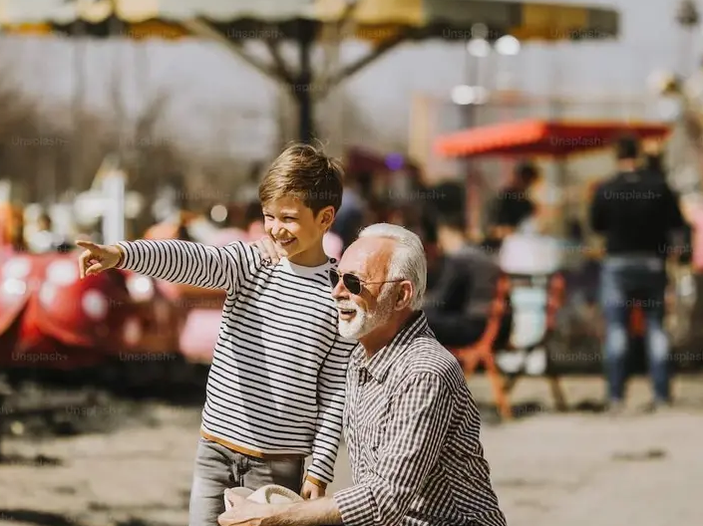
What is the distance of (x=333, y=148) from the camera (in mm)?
5221

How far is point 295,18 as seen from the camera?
13.8 metres

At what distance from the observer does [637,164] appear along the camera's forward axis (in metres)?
12.4

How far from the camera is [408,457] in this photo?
3.65 meters

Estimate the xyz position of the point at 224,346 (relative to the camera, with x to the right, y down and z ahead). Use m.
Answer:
(-0.36, 0.24, 4.52)

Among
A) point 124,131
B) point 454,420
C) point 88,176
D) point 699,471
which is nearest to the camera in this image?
point 454,420

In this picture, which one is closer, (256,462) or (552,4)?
(256,462)

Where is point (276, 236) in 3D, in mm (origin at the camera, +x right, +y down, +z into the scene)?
(-206, -73, 4392)

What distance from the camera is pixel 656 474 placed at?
9274 millimetres

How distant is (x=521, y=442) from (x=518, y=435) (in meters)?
0.33

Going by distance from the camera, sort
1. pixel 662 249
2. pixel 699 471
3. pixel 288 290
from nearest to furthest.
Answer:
1. pixel 288 290
2. pixel 699 471
3. pixel 662 249

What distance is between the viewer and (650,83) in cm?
3015

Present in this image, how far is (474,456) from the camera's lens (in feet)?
12.5

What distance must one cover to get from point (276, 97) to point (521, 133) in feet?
78.8

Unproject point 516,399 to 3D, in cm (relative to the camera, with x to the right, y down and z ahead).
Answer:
(133, 111, 1295)

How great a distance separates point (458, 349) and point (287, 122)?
2753 centimetres

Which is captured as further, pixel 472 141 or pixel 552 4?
pixel 472 141

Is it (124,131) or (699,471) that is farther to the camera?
(124,131)

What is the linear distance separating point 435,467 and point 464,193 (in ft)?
64.0

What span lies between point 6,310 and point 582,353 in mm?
6491

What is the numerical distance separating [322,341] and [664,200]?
8.21m

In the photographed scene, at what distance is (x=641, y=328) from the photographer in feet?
50.6

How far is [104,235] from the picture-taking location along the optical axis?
63.1 feet
